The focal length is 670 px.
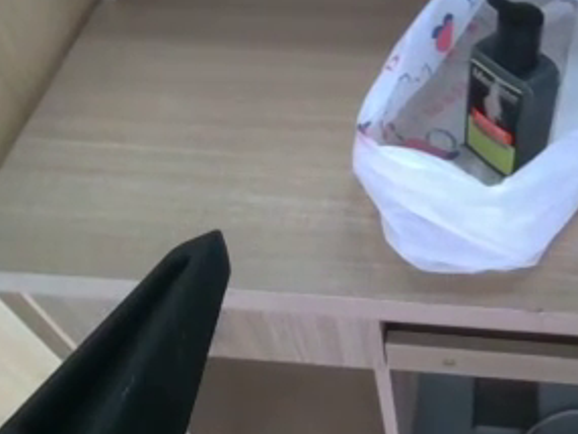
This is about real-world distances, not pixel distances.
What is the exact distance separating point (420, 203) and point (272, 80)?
24.6cm

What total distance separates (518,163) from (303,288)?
0.19m

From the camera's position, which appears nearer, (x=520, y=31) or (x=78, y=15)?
(x=520, y=31)

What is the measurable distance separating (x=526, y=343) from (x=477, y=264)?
0.12m

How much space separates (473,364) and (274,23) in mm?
371

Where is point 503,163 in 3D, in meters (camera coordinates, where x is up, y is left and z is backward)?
(0.042, -0.164, -0.500)

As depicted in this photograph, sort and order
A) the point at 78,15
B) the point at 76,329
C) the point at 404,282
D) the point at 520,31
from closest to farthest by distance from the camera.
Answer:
1. the point at 520,31
2. the point at 404,282
3. the point at 76,329
4. the point at 78,15

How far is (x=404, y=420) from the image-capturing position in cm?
82.2

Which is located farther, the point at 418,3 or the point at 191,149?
the point at 418,3

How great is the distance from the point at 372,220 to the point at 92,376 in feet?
1.36

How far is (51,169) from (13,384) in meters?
0.39

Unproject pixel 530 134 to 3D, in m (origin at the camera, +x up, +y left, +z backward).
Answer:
(0.060, -0.174, -0.469)

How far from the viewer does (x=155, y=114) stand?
0.61 metres

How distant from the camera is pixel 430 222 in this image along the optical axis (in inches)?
16.75

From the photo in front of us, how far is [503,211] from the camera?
1.305 ft

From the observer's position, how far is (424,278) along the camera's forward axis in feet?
1.51

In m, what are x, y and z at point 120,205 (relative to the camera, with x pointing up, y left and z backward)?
(0.007, 0.124, -0.547)

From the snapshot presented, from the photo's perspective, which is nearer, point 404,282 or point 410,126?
point 404,282

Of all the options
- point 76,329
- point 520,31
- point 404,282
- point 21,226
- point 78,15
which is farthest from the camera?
point 78,15

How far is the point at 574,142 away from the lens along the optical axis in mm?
423

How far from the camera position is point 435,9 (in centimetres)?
48.5

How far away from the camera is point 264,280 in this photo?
1.581ft

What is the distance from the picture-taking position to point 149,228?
529 mm
